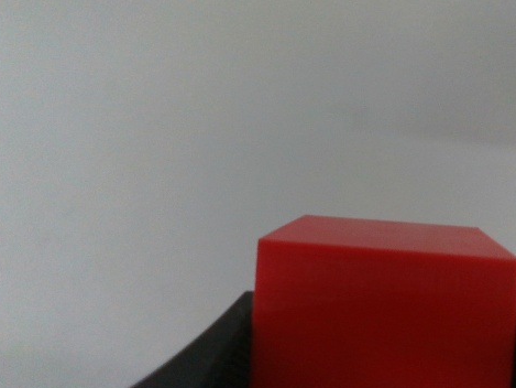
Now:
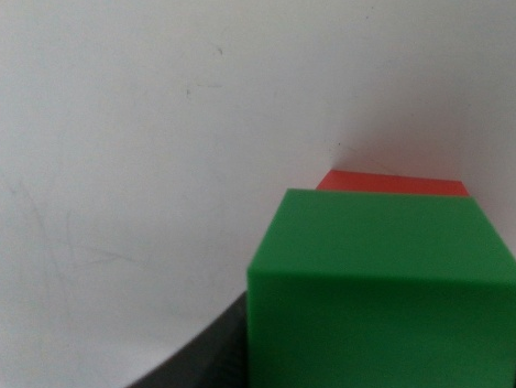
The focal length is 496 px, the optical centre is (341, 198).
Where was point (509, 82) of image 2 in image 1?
hidden
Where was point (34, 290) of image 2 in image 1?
out of view
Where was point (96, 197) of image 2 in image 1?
out of view
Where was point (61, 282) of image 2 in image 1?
out of view
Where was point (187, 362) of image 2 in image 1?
on the gripper
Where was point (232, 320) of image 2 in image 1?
on the gripper
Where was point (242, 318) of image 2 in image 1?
on the gripper
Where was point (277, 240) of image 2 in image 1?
on the gripper
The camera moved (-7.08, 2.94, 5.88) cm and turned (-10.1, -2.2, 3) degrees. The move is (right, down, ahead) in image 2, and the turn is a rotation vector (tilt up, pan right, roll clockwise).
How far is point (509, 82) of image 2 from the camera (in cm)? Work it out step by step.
Same point in image 1: hidden, so can't triangulate
Estimated depth ≈ 16.6 cm
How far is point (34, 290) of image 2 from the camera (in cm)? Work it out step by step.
Same point in image 1: out of view, so can't triangulate
Estimated depth ≈ 19.9 cm
